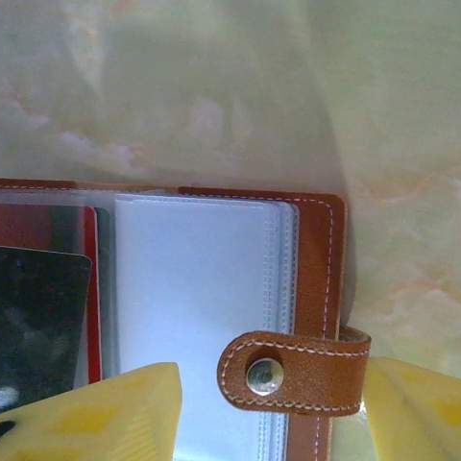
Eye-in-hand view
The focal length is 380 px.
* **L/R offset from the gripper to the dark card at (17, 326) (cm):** left by 8.4
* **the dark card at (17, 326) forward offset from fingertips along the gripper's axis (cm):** 2.9
